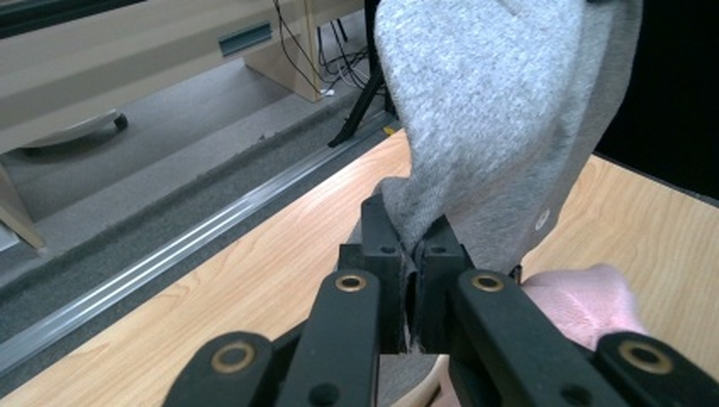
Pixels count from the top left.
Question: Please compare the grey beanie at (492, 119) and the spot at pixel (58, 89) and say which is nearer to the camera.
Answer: The grey beanie at (492, 119) is nearer.

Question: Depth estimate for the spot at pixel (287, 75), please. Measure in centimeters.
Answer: It's 169.5 centimeters away.

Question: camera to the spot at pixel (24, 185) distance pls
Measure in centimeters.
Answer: Maybe 133.2 centimeters.

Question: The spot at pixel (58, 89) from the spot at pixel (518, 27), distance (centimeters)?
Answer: Around 126.8 centimeters.

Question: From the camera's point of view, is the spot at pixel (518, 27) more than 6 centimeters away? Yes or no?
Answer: Yes

